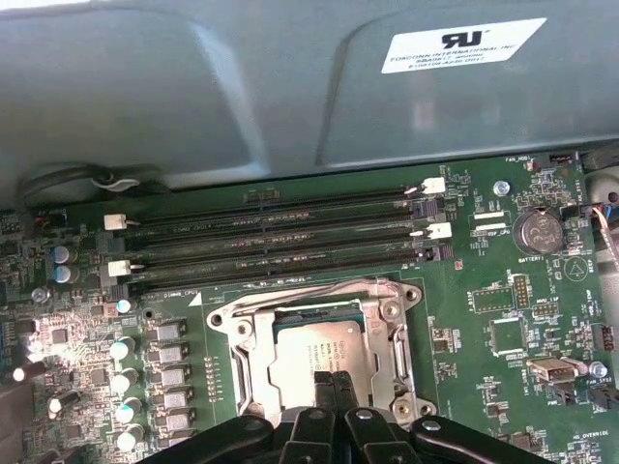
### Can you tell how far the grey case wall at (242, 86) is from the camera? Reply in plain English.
Estimated at 92mm.

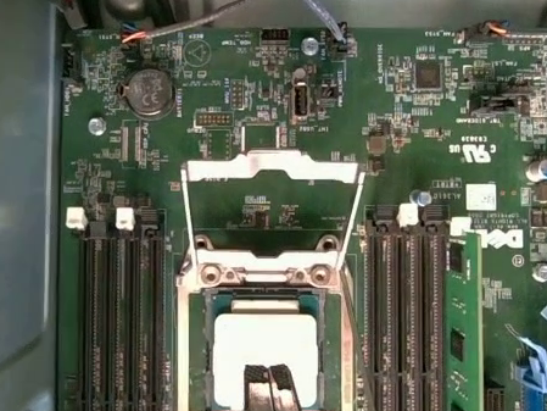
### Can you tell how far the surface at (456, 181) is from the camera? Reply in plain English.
Estimated at 215mm.

